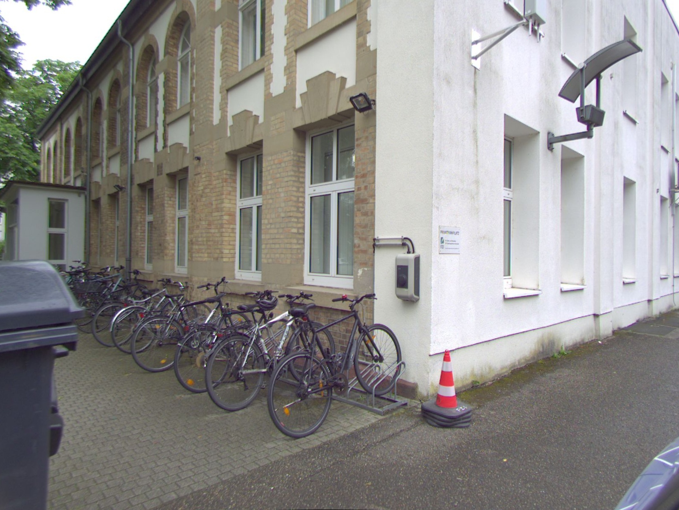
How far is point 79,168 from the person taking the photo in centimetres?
1493

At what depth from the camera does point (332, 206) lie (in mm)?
6001

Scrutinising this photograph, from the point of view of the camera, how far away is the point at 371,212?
5132 millimetres

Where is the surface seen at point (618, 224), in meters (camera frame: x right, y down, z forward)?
(5.85, -0.62, 9.01)

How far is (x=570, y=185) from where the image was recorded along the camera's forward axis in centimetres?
785

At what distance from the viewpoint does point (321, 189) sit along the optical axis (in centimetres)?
623

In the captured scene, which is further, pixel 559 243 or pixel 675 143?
pixel 675 143

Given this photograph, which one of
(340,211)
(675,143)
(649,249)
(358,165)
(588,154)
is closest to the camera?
(358,165)

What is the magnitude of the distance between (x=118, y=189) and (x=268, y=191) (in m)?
7.43

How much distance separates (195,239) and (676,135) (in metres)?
14.6

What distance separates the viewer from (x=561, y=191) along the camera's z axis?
25.8 ft

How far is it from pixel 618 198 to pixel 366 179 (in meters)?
6.75

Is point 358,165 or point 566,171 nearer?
point 358,165

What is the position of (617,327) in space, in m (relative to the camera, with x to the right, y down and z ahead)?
(5.92, 1.49, 9.16)

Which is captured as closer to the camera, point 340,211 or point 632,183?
point 340,211

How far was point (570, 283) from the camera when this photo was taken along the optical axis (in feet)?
25.6

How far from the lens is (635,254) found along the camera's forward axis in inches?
405

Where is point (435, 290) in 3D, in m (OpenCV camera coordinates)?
(0.99, 0.35, 4.41)

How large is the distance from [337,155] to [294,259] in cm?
174

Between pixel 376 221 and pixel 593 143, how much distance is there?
213 inches

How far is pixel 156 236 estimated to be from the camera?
1027 cm

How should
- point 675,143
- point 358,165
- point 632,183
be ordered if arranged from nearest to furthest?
point 358,165, point 632,183, point 675,143

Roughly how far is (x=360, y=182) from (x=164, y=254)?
647 cm
